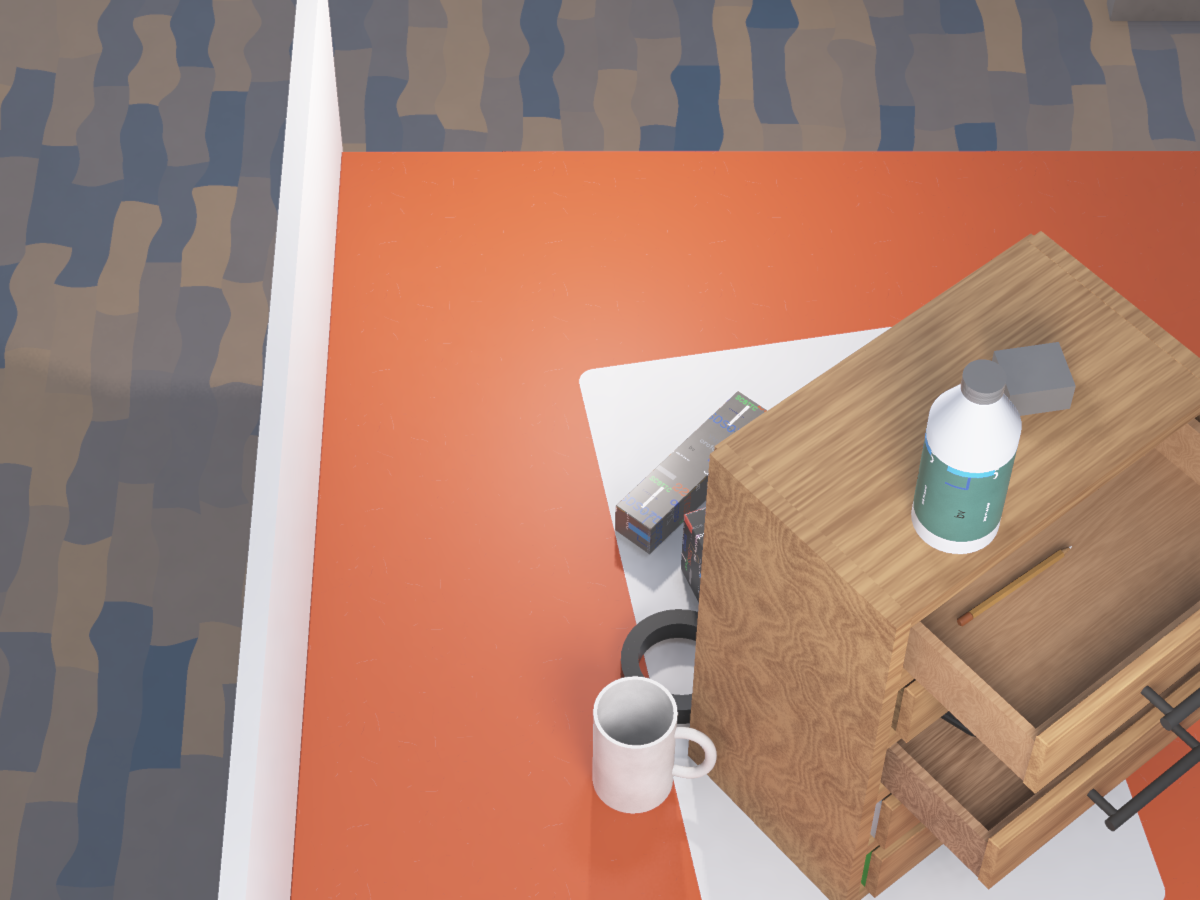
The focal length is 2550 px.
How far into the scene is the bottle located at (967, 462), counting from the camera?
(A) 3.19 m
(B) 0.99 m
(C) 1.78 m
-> C
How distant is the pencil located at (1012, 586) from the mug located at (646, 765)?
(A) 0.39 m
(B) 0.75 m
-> A
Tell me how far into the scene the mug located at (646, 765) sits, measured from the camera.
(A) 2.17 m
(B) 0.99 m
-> A
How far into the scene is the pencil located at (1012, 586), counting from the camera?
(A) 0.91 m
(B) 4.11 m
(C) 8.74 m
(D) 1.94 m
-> D
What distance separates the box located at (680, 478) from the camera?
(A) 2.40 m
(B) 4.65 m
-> A
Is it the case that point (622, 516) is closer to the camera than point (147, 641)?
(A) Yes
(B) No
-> A
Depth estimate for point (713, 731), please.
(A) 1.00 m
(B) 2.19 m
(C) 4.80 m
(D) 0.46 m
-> B
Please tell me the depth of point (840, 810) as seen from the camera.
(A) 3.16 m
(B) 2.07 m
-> B
